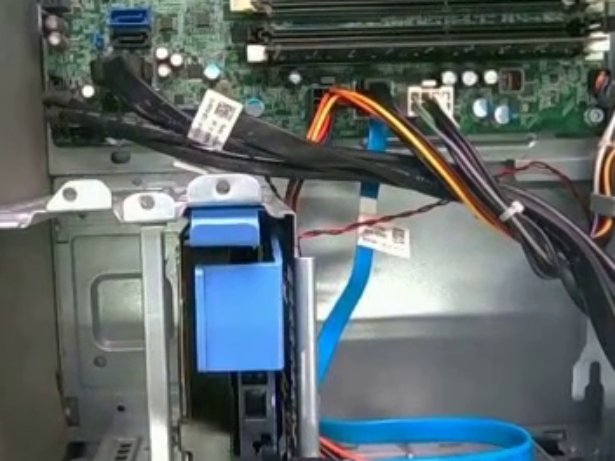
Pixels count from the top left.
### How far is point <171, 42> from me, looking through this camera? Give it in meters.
0.293 meters.

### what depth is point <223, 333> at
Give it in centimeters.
16.6 centimeters.

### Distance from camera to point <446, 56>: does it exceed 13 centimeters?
Yes.

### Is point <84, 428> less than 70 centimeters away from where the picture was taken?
Yes.

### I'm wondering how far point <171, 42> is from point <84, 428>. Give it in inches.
7.2 inches.

